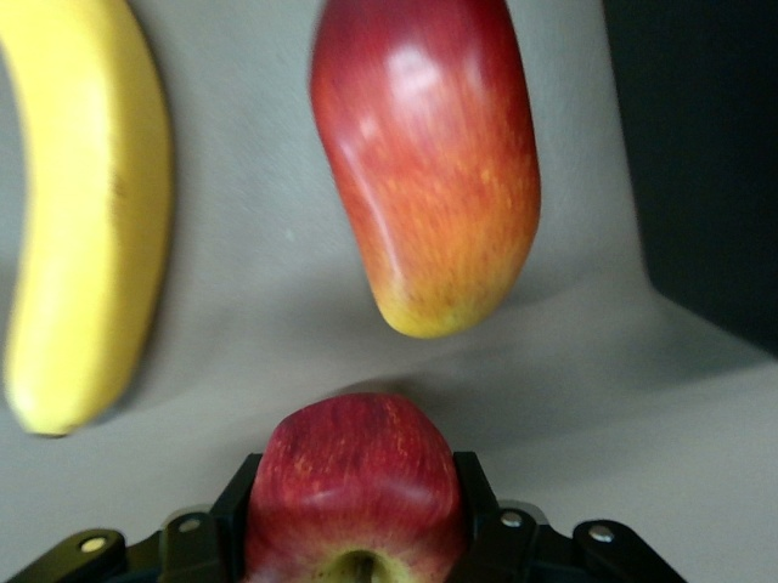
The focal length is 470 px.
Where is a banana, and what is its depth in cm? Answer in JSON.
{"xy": [88, 90], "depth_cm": 14.3}
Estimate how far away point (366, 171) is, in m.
0.130
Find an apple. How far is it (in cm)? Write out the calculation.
Pixel: (355, 503)
Edge pixels: (252, 487), (458, 487)
Span in the image = 458 - 252 = 206 px
Actual span ≈ 6.0 cm
Distance = focal length × actual span / span in the image = 470 × 6.0 / 206 = 13.7 cm
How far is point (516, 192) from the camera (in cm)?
13.1
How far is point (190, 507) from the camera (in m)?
0.203
